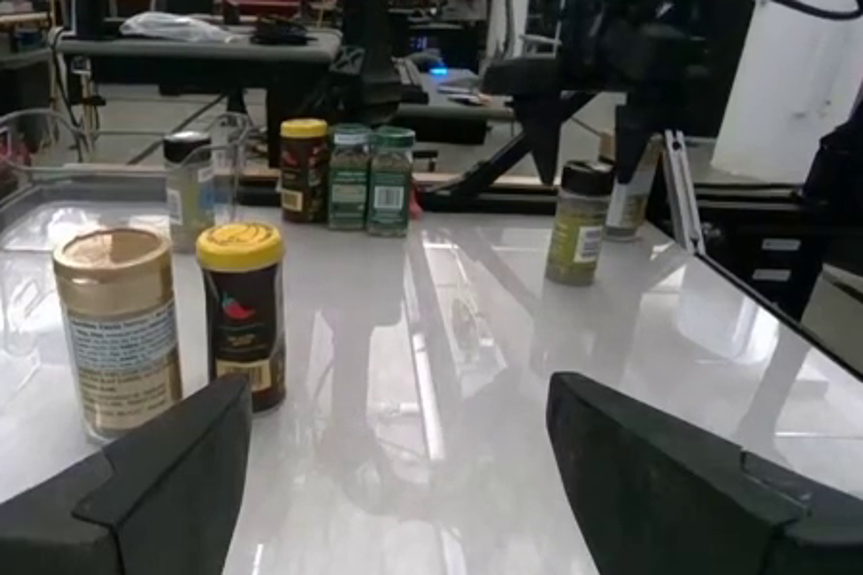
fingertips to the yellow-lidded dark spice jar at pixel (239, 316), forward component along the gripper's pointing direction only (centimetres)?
I'd say 22.6 cm.
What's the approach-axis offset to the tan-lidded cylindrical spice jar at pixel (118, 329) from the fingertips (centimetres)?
19.1 cm ahead.
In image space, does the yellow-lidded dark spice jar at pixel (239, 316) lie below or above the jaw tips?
In the camera image, the yellow-lidded dark spice jar at pixel (239, 316) is above the jaw tips.
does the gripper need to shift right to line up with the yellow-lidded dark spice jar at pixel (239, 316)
no
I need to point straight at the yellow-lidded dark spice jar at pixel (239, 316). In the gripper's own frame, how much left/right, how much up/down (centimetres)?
Shift 7.0 cm left and 7.8 cm down.
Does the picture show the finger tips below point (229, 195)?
Yes.
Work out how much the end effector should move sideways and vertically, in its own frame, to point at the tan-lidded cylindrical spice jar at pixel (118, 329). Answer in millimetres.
Go 125 mm left and 71 mm down.
